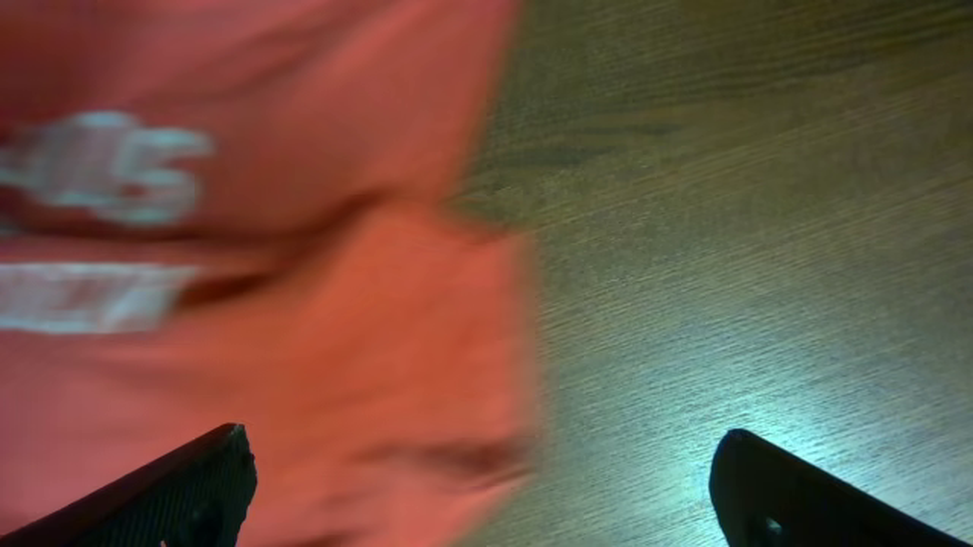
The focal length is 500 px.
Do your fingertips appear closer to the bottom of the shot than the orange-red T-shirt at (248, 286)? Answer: yes
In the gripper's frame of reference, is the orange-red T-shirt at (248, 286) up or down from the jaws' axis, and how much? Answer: down by 4.0 cm
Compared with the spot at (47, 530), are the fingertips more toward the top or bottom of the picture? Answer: top
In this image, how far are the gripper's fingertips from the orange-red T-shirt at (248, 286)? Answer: 19.9 cm
